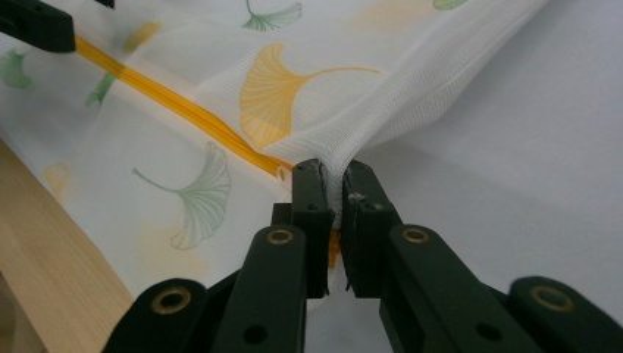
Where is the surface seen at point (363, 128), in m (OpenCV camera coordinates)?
(0.017, -0.016, 0.106)

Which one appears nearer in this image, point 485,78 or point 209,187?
point 485,78

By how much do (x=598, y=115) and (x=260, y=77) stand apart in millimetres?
155

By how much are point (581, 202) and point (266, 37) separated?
17.9cm

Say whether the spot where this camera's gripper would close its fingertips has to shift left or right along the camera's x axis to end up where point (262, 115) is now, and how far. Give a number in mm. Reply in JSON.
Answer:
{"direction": "left", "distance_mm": 34}

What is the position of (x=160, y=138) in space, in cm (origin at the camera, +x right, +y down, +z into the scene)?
(-9.4, -2.3, 20.0)

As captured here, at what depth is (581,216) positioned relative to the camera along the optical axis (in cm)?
11.4

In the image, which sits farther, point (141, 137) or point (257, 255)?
point (141, 137)

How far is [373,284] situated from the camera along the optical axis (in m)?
0.080

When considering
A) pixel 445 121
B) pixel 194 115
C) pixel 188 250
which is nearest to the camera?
pixel 445 121

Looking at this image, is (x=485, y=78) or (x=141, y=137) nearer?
(x=485, y=78)

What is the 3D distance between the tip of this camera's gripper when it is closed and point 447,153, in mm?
59

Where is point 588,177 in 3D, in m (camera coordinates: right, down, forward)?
(0.103, 0.000, 0.118)

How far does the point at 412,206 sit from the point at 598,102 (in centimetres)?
8.3

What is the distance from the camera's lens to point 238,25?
212 mm

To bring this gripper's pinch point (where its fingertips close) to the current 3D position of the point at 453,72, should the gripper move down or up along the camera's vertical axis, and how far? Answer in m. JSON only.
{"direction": "up", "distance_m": 0.044}

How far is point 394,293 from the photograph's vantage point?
0.071m

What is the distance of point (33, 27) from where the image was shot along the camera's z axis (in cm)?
15.4

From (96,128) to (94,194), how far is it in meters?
0.052

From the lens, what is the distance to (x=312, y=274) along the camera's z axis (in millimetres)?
81

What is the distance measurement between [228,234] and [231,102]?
7.5 centimetres

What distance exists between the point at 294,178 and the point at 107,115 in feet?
0.648

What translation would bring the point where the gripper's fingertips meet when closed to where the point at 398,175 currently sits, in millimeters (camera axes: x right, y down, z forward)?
(30, -7, 31)

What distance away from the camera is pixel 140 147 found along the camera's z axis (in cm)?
20.5

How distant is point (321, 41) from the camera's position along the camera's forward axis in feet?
0.604

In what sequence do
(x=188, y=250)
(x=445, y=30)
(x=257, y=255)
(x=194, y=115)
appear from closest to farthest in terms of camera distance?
1. (x=257, y=255)
2. (x=445, y=30)
3. (x=188, y=250)
4. (x=194, y=115)

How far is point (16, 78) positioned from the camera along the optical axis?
27.6 centimetres
